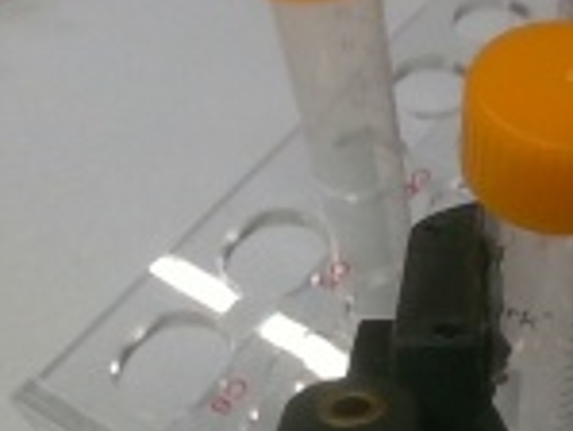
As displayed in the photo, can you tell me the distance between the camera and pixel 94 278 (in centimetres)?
23.7

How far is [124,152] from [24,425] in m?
0.091

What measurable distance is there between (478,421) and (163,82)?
23.2 cm

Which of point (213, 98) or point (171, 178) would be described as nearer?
point (171, 178)

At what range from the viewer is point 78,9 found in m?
0.326

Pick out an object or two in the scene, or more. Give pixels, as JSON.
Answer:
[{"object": "clear rack", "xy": [236, 352]}]

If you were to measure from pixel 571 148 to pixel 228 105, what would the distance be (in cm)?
22.3

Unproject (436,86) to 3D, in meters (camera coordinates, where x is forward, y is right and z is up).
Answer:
(0.165, 0.030, 0.026)

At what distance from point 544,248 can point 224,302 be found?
7.4 centimetres

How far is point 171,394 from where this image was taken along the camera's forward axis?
0.127 m

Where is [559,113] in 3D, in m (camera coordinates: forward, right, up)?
(0.061, 0.021, 0.008)

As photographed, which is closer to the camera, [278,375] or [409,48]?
[278,375]

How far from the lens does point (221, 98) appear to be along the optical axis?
280 mm

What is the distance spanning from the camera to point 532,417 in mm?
86

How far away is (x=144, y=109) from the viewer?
0.926 ft

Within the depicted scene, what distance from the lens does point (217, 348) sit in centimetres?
13.1

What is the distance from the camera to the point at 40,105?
0.955 ft

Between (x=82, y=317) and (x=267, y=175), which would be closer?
(x=267, y=175)
